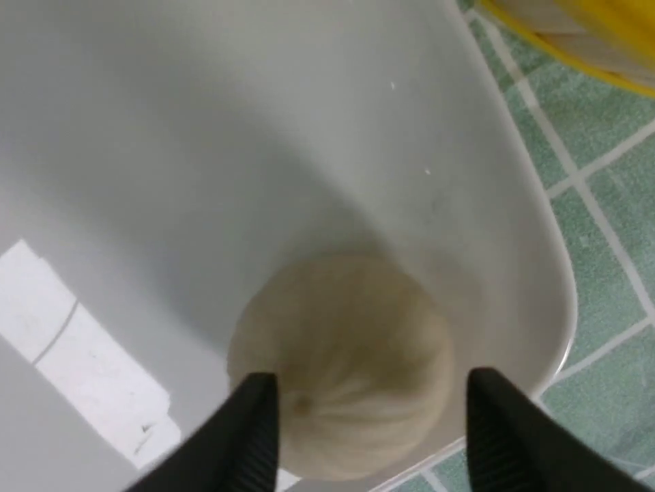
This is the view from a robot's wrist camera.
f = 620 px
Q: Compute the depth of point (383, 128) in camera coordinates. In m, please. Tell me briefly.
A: Estimated at 0.142 meters.
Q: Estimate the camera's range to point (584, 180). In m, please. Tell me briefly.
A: Maybe 0.157 meters.
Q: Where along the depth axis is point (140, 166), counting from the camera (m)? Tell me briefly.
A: Depth: 0.150 meters.
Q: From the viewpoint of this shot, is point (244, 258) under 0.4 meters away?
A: yes
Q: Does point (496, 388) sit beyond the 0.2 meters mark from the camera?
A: no
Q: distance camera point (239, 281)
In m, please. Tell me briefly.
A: Estimated at 0.159 meters.
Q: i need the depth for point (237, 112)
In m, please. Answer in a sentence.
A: The depth is 0.145 meters.
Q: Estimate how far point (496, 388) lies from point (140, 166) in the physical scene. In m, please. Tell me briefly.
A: About 0.097 meters apart.
